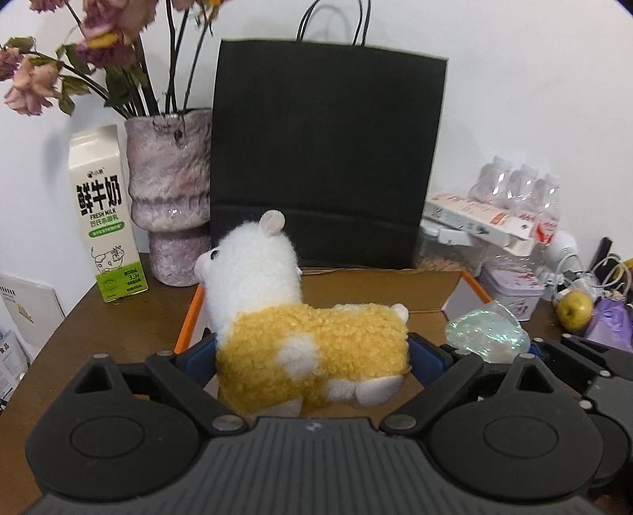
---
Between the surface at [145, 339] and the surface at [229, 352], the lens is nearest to the surface at [229, 352].
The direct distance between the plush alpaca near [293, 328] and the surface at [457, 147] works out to 406 mm.
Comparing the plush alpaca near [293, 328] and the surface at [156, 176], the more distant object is the surface at [156, 176].
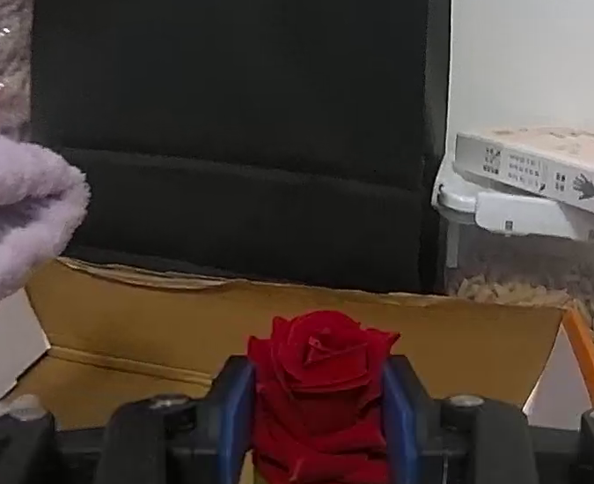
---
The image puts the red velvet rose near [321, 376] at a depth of 136 mm.
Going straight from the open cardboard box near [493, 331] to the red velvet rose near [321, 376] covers 207 mm.
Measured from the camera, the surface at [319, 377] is 135 mm away.
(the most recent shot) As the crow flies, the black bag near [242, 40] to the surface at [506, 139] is 147 mm.
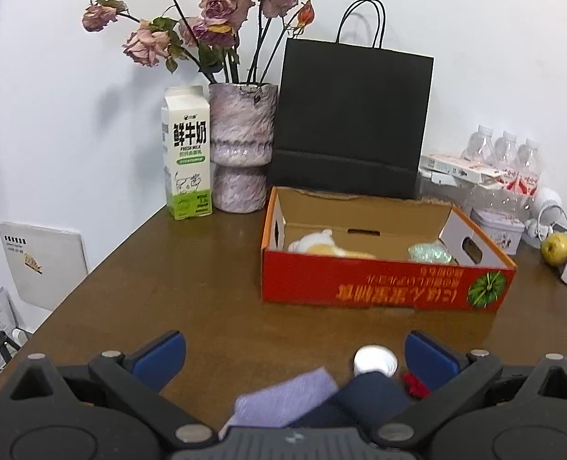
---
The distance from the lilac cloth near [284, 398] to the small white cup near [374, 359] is 120 mm.
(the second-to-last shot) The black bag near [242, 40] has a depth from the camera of 330 mm.
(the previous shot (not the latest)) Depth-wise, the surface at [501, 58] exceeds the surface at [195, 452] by 302 mm.
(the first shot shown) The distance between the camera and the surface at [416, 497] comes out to 36 mm.
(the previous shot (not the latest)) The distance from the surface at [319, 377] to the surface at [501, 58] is 322 mm.
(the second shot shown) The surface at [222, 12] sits 329 mm from the camera.
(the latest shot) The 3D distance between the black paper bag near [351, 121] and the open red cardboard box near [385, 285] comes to 297 mm.
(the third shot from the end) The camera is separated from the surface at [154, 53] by 315 mm.
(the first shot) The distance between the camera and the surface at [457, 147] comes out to 389 mm.
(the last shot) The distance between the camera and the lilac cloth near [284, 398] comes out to 212 mm.
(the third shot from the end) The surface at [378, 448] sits 51 mm from the camera.
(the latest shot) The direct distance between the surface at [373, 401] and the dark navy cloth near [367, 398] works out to 6 mm.
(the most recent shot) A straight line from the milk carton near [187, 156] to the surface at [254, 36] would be 281 mm long.
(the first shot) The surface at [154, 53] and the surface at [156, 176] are 230 mm apart.
